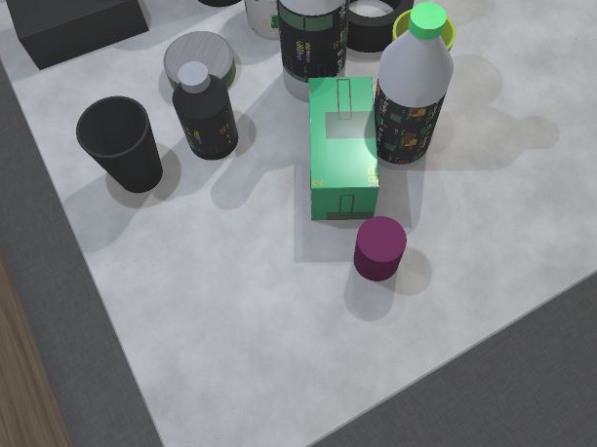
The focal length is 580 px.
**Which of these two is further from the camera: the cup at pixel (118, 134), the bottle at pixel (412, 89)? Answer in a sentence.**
Comparing the cup at pixel (118, 134) with the bottle at pixel (412, 89), the object at greater depth is the cup.

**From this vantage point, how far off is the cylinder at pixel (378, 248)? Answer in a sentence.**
The z-distance from the camera to the cylinder at pixel (378, 248) is 22.1in.

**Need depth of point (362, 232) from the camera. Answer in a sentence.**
Looking through the camera, point (362, 232) is about 22.4in away.

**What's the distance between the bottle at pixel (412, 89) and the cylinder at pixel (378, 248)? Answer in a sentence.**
The direct distance between the bottle at pixel (412, 89) and the cylinder at pixel (378, 248) works out to 6.1in.

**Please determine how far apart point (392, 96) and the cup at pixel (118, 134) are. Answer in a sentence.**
As the crow flies, point (392, 96) to the cup at pixel (118, 134) is 12.0in.

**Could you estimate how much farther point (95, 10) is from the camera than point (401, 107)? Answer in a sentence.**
Point (95, 10) is farther from the camera than point (401, 107) by 5.6in.

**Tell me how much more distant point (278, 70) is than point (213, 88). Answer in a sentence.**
From the camera, point (278, 70) is more distant than point (213, 88) by 5.3in.

